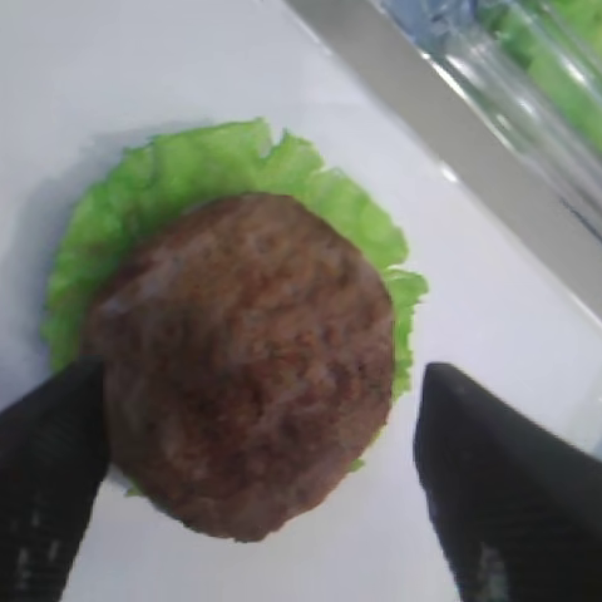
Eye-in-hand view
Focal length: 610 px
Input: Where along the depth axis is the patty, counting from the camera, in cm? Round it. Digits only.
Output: 16
